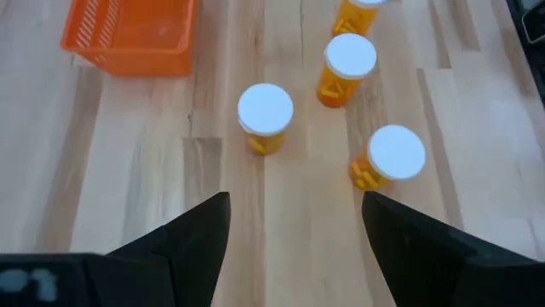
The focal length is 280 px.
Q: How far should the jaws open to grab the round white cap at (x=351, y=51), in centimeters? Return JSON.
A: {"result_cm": 4.6}
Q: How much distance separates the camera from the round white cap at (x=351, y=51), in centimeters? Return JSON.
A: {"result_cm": 24.4}
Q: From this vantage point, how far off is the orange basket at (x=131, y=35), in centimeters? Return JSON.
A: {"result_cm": 31.4}
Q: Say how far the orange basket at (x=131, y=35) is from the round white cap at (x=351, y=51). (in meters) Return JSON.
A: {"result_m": 0.247}
